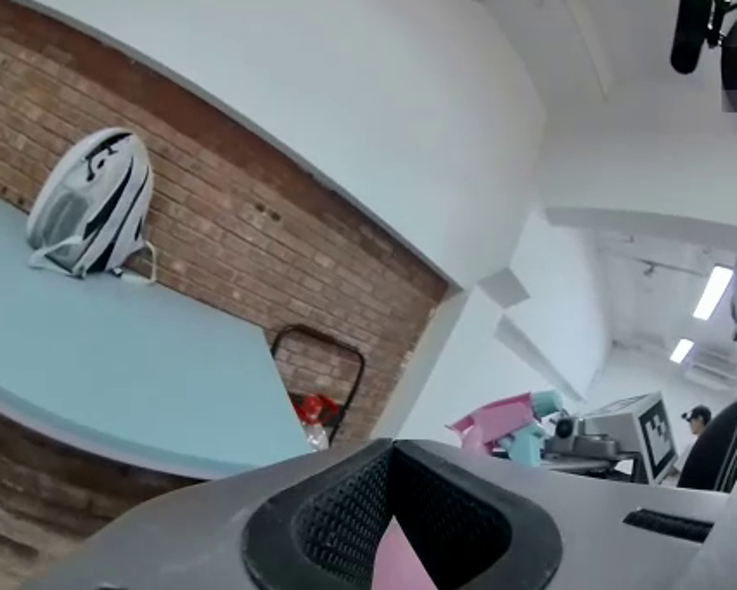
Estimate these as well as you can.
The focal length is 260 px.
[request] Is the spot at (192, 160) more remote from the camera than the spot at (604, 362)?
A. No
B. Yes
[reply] A
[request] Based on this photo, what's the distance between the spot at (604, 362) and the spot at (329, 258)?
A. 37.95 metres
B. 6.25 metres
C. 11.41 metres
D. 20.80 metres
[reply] B
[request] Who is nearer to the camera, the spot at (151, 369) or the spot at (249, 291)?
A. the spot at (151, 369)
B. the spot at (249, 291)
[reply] A
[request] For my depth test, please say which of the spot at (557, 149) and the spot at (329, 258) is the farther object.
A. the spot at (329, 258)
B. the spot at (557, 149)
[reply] B
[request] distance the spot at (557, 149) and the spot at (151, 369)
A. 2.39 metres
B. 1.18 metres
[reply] A
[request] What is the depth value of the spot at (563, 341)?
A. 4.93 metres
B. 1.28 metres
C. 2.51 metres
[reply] C
